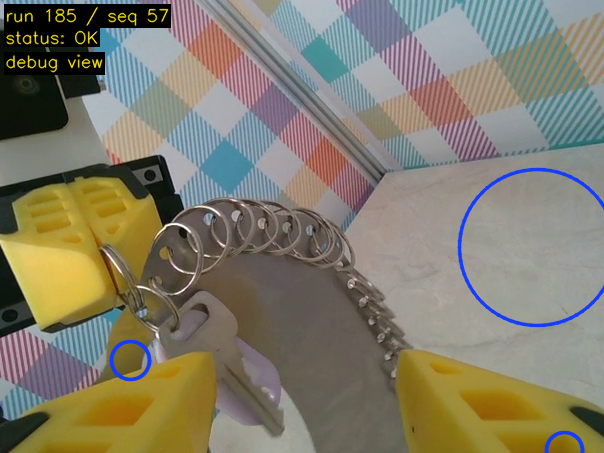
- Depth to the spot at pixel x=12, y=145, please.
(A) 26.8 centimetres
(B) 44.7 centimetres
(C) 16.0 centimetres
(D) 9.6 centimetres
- (C) 16.0 centimetres
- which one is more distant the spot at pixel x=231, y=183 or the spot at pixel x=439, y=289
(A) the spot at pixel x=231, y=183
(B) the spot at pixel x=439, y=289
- (A) the spot at pixel x=231, y=183
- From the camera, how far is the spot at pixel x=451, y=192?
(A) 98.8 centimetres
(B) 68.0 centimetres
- (B) 68.0 centimetres
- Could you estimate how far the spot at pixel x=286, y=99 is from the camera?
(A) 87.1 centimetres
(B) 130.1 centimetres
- (A) 87.1 centimetres
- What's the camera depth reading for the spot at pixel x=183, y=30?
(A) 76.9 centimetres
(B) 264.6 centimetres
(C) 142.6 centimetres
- (A) 76.9 centimetres
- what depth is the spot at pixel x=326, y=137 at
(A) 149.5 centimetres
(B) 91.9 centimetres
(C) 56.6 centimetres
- (B) 91.9 centimetres
